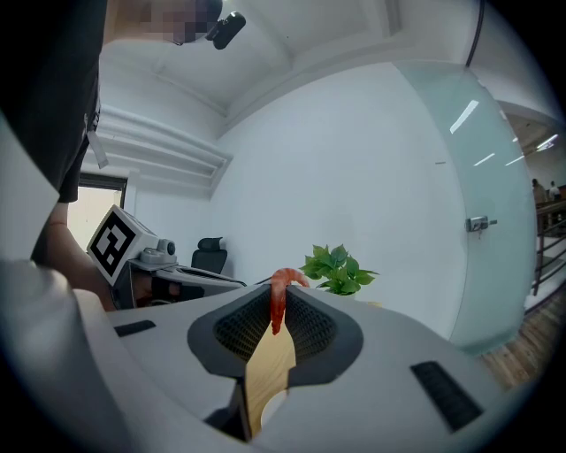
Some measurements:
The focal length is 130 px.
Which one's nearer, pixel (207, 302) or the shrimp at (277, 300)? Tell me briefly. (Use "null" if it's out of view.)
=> pixel (207, 302)
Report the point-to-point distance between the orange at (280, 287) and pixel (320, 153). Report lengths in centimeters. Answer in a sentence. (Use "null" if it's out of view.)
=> null
